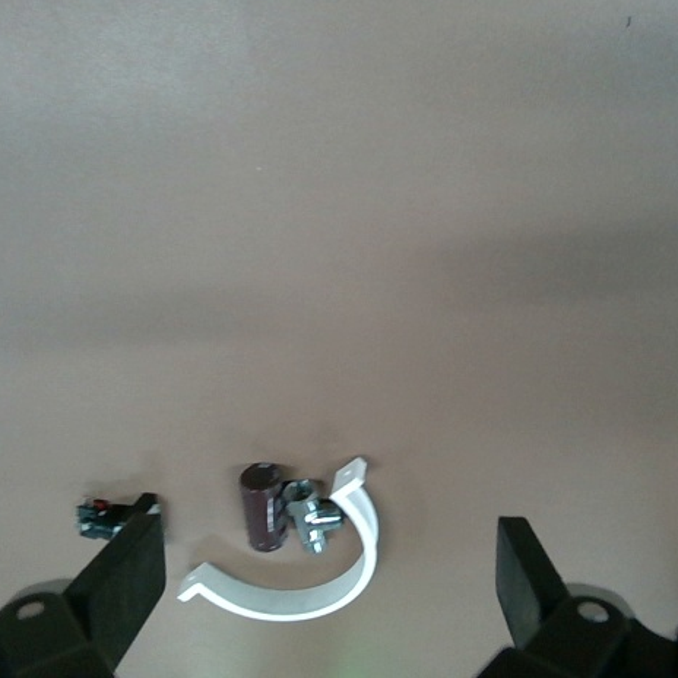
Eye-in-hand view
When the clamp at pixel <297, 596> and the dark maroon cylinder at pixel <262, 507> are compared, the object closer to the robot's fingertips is the dark maroon cylinder.
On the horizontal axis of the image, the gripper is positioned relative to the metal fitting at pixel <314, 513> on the right.
